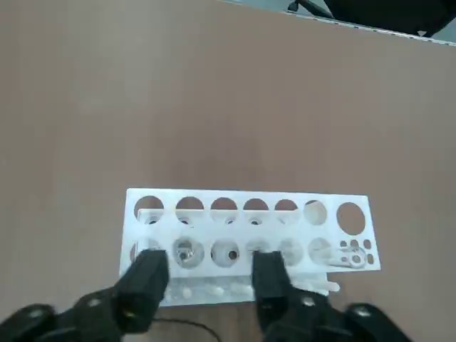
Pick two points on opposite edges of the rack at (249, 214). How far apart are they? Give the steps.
True span: about 22.0 cm
Edges: (121, 246), (377, 253)
Apparent span = sqrt((377 - 121)^2 + (253 - 246)^2) = 256 px
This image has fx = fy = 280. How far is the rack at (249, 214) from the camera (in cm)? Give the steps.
Distance = focal length * true span / apparent span = 280 * 22.0 / 256 = 24.1 cm
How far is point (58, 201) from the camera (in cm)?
29.2
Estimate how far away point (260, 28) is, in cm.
42.5
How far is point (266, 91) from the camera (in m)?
0.392
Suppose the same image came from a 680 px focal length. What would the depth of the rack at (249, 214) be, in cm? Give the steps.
Distance = focal length * true span / apparent span = 680 * 22.0 / 256 = 58.4 cm
